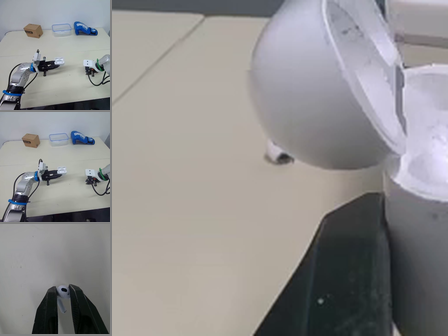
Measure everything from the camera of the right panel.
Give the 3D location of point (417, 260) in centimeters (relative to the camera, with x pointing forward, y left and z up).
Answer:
(7.9, -1.6, -1.1)

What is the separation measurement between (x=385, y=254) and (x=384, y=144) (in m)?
0.01

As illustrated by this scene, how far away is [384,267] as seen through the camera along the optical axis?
7.5 centimetres

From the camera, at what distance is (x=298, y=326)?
0.225ft

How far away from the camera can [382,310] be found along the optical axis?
69mm

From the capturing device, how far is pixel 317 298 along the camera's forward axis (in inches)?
2.80

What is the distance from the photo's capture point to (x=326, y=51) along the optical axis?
3.25 inches

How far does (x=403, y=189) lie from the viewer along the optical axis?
0.08m

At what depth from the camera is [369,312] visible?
2.68 inches

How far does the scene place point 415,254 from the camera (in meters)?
0.08

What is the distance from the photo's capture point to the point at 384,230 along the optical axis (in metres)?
0.08

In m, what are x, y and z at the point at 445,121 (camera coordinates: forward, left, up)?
(0.089, -0.021, 0.006)

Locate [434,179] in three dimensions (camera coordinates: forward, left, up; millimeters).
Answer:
(78, -18, -1)
